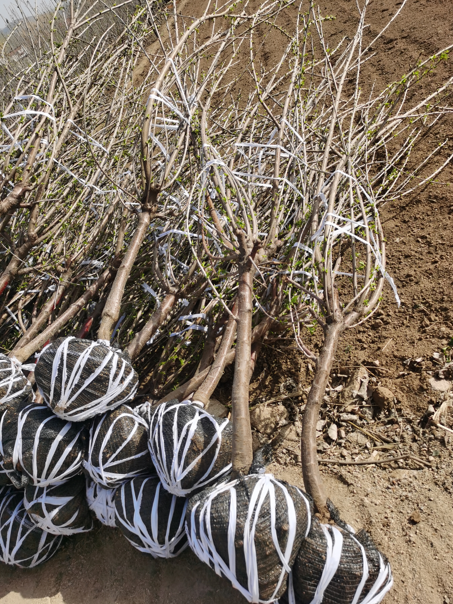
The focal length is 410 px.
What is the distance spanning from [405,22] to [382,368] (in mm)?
3643

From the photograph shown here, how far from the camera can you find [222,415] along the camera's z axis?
6.81ft

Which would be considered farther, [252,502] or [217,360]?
[217,360]

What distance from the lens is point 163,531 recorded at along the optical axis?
4.97 ft

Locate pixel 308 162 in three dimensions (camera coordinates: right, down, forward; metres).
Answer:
(0.48, -0.81, 2.36)

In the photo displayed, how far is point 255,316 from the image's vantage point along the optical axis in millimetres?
2164

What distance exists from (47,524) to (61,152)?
254 cm

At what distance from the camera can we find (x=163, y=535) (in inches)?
59.7

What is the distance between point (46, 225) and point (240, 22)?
1728 mm

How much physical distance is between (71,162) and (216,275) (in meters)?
1.68

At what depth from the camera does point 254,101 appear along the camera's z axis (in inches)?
132

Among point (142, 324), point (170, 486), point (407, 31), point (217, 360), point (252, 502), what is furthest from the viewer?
point (407, 31)

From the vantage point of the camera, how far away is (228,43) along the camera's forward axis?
251cm

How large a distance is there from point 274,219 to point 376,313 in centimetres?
80

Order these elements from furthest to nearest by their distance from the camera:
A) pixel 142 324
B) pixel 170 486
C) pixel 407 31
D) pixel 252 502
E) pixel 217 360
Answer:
1. pixel 407 31
2. pixel 142 324
3. pixel 217 360
4. pixel 170 486
5. pixel 252 502

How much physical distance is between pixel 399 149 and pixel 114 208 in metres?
2.03

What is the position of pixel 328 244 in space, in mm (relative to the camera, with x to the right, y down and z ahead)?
(396, -222, 1576)

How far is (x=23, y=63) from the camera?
513 cm

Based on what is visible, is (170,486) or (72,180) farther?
(72,180)

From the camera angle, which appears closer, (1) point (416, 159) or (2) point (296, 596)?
(2) point (296, 596)

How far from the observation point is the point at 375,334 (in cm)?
212

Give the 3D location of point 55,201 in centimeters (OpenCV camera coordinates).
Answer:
(-103, -60, 244)

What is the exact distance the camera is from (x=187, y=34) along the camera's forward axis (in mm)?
2048
